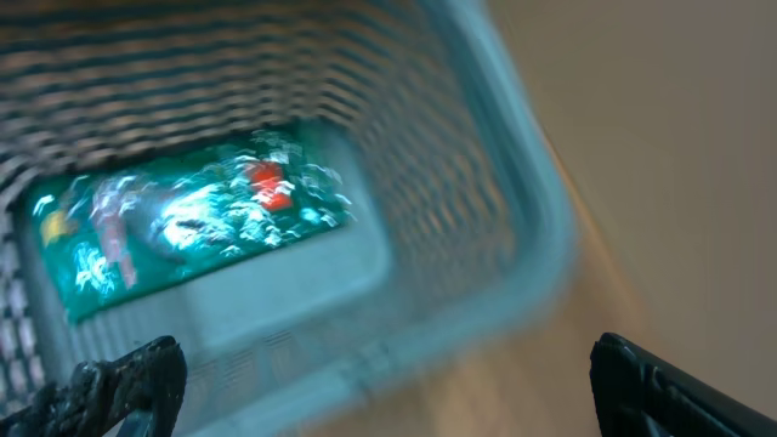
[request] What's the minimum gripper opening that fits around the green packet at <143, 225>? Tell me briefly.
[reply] The green packet at <143, 225> is approximately 133 mm in width.
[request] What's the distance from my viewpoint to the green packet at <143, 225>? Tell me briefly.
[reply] The depth of the green packet at <143, 225> is 406 mm.
